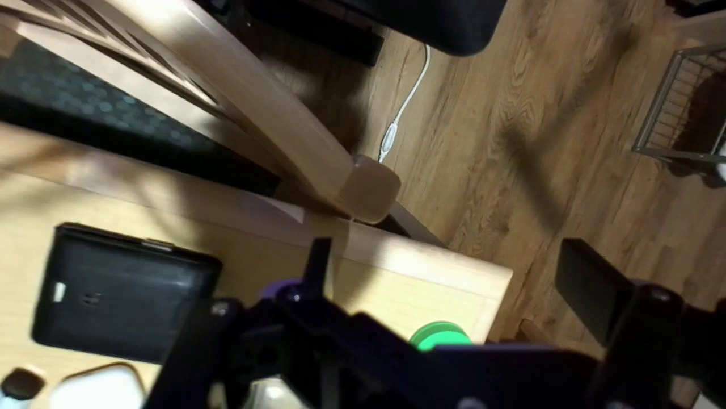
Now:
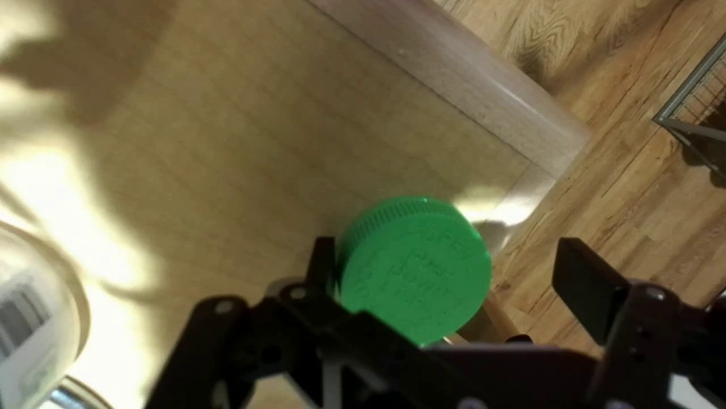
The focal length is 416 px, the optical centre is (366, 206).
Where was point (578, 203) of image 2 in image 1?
[592, 233]
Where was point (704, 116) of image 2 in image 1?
[676, 135]
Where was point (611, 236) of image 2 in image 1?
[632, 253]
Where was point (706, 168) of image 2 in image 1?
[696, 175]
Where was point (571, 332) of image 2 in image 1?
hidden
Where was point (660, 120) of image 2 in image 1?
[638, 150]
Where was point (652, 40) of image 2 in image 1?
[607, 91]
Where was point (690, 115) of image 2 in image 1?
[663, 137]
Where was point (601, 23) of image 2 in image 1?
[560, 92]
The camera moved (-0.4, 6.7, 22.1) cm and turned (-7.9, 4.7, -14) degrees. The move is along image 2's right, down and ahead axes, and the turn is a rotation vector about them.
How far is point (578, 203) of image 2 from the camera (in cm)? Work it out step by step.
In image 1: (592, 233)
Lens distortion: small
Without the rotation = (592, 233) rotated by (7.9, -4.7, 14) degrees = (543, 224)
Shift in x = 543 - 578 = -35 px
Pixels from centre = 543 - 366 = 177 px
Depth = (focal length * move right - pixels from centre * move ahead) / shift = (416 * (-0.4) - 177 * 22.1) / (-35) = (-166.4 - 3911.7) / (-35) = -4078.1 / (-35) = 116.5 cm
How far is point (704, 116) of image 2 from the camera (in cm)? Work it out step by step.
In image 1: (676, 135)
Lens distortion: small
Without the rotation = (676, 135) rotated by (7.9, -4.7, 14) degrees = (646, 152)
Shift in x = 646 - 704 = -58 px
Pixels from centre = 646 - 366 = 280 px
Depth = (focal length * move right - pixels from centre * move ahead) / shift = (416 * (-0.4) - 280 * 22.1) / (-58) = (-166.4 - 6188) / (-58) = -6354.4 / (-58) = 109.6 cm
